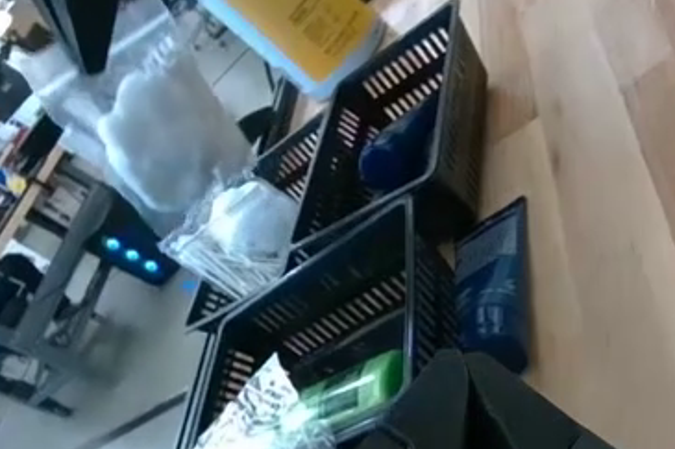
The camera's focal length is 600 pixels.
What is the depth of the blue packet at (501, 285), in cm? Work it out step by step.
Physical span ≈ 3.4 cm
Edges: (455, 287), (529, 284)
Span in the image = √((529 − 455)² + (287 − 284)²) = 74 px
Distance from the camera = focal length × physical span / span in the image = 600 × 3.4 / 74 = 27.6 cm
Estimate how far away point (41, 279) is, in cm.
345.3
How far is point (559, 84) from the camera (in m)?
0.343
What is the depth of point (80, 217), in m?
3.559
